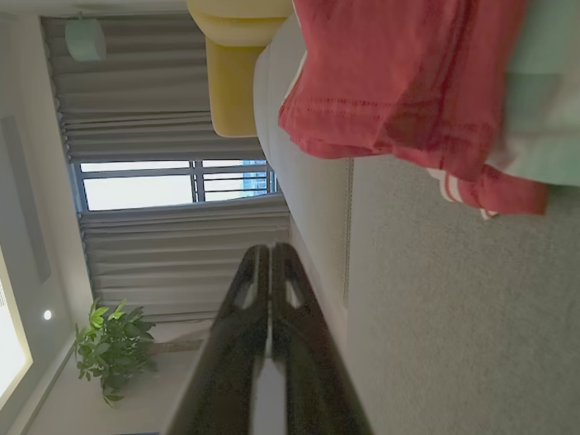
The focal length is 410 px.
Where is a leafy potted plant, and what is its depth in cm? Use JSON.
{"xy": [113, 338], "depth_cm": 337.4}
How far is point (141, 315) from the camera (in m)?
3.459
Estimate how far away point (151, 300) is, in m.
4.209
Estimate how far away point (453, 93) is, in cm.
14.0
